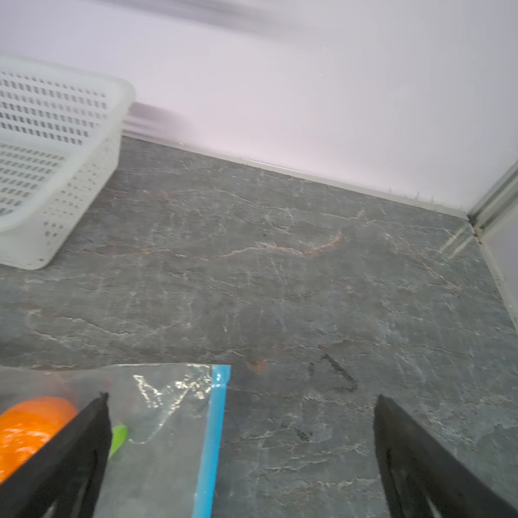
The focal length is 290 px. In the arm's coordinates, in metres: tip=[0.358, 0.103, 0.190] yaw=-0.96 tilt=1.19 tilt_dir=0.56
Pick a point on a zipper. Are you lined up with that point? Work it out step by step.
Zipper: pixel (214, 425)
Where the gripper would land if it went straight down: (214, 472)
Error right in the picture ≈ -0.001 m
Error up in the picture ≈ 0.026 m
Picture right, in the arm's axes = (cos(yaw), sin(yaw)) = (cos(-0.96), sin(-0.96)) = (0.574, -0.819)
Picture up, in the arm's axes = (-sin(yaw), cos(yaw)) = (0.819, 0.574)
Move = error right · picture right + error up · picture up = -0.001 · (0.574, -0.819) + 0.026 · (0.819, 0.574) = (0.021, 0.016) m
Target = tip + move = (0.358, 0.103) + (0.021, 0.016) = (0.379, 0.119) m
Distance to move = √(0.021² + 0.016²) = 0.026 m
Lined up (within 0.02 m)? 0.026 ≥ 0.02, so no
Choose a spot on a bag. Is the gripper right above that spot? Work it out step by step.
Bag: pixel (162, 417)
Where the gripper would land if it went straight down: (214, 472)
Error right in the picture ≈ -0.043 m
Error up in the picture ≈ 0.039 m
Picture right, in the arm's axes = (cos(yaw), sin(yaw)) = (cos(-0.96), sin(-0.96)) = (0.574, -0.819)
Picture up, in the arm's axes = (-sin(yaw), cos(yaw)) = (0.819, 0.574)
Move = error right · picture right + error up · picture up = -0.043 · (0.574, -0.819) + 0.039 · (0.819, 0.574) = (0.007, 0.058) m
Target = tip + move = (0.358, 0.103) + (0.007, 0.058) = (0.365, 0.161) m
Distance to move = √(0.007² + 0.058²) = 0.058 m
Lined up (within 0.02 m)? 0.058 ≥ 0.02, so no
